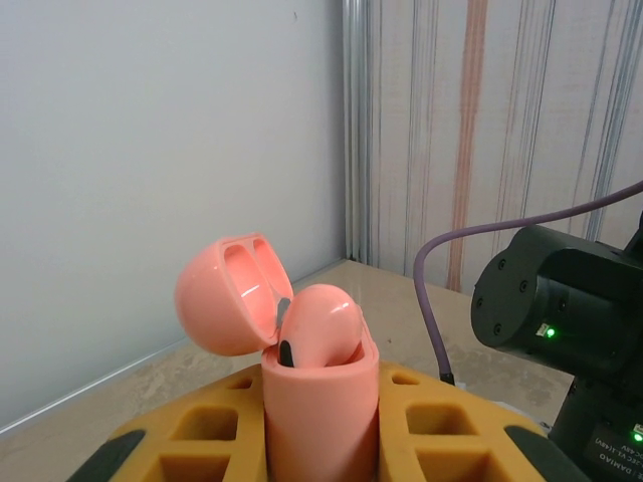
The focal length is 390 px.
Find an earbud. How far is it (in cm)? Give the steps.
Pixel: (323, 325)
Endpoints: (283, 322), (360, 332)
Span in pixels = √((360 − 283)² + (332 − 322)²) = 78 px
Actual span ≈ 1.4 cm
Depth = focal length × actual span / span in pixels = 390 × 1.4 / 78 = 7.0 cm
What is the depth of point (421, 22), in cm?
73.9
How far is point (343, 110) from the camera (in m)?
0.940
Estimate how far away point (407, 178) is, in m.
0.848
